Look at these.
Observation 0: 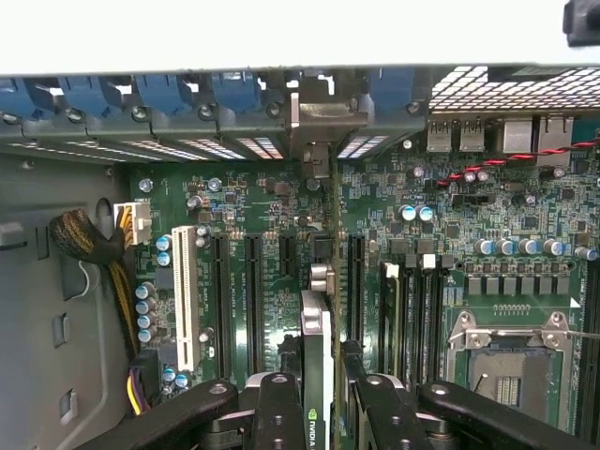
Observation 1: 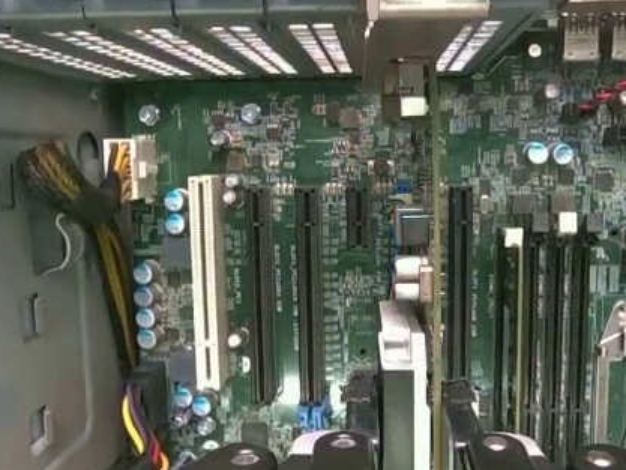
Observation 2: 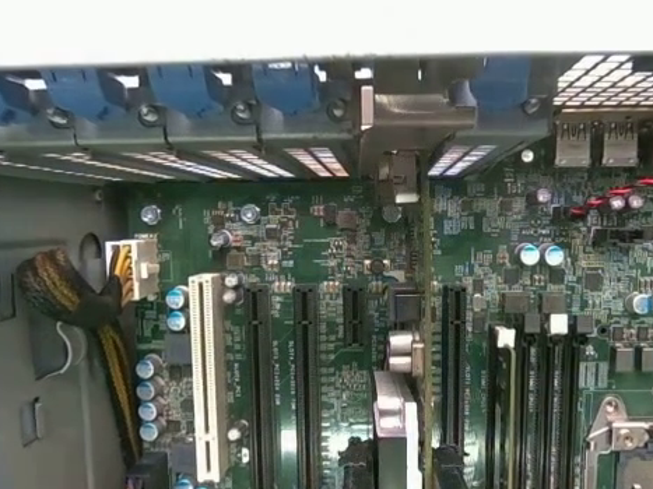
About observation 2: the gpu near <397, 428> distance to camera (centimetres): 13.0
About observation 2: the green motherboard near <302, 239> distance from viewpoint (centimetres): 23.3
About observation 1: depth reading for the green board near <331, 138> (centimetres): 24.0
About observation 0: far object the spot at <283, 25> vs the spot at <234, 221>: spot at <234, 221>
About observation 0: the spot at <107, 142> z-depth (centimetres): 13.2
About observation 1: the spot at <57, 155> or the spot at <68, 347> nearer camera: spot at <57, 155>
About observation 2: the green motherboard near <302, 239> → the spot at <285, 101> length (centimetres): 12.4
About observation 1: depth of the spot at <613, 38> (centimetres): 20.6
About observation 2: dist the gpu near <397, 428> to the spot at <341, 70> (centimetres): 8.3
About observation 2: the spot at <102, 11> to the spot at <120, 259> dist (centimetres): 14.5
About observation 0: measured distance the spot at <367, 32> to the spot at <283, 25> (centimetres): 1.6
